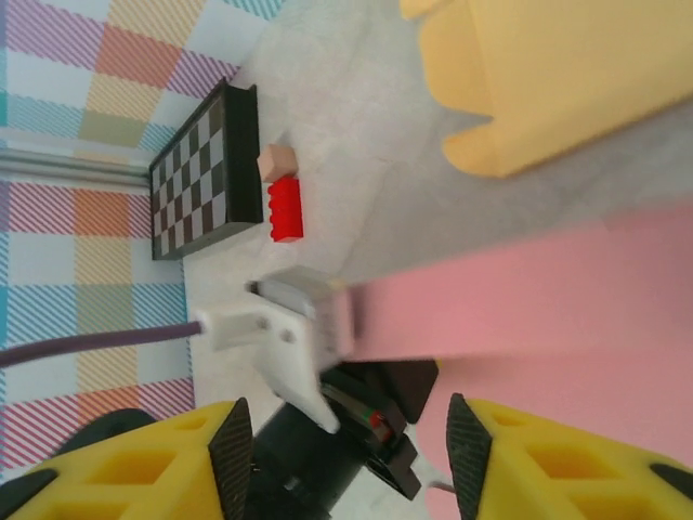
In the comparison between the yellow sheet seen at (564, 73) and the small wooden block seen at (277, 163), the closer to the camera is the yellow sheet.
